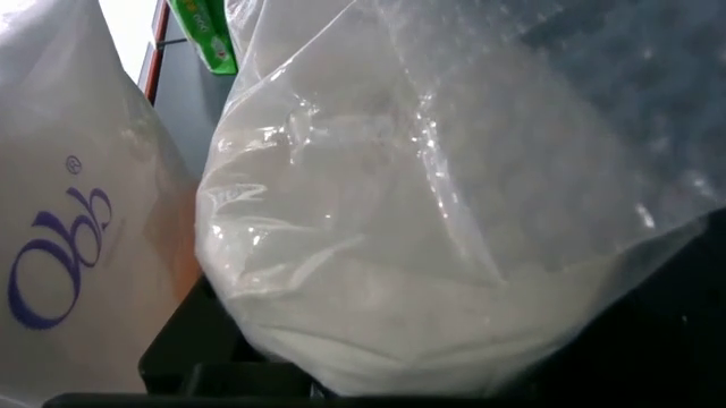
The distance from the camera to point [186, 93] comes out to 356 mm.
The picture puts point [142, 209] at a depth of 158 mm.
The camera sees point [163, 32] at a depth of 451 mm.
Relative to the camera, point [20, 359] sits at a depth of 100 mm.
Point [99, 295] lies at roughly 128 mm from the camera.
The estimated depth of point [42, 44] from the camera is 122 mm.
